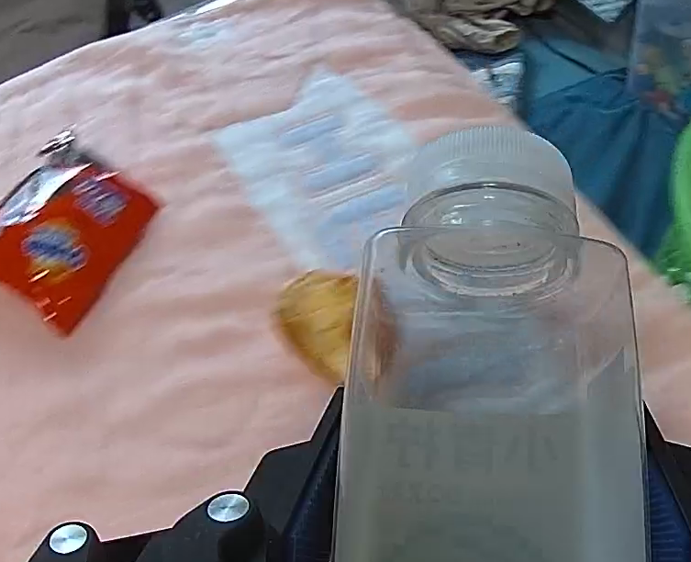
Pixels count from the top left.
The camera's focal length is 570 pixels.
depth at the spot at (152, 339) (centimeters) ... 24.0
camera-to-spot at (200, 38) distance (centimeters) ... 38.5
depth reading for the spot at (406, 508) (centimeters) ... 8.9
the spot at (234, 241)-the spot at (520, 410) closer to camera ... spot at (520, 410)
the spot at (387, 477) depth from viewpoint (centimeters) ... 9.3
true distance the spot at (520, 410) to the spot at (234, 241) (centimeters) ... 19.8
